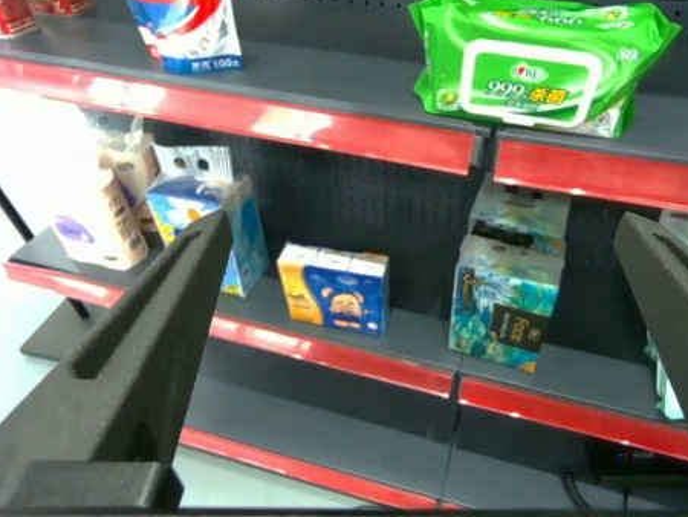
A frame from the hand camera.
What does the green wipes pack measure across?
I'd estimate 10.9 centimetres.
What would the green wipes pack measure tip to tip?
Roughly 18.8 centimetres at its longest.
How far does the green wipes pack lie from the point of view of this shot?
Maybe 41.9 centimetres.
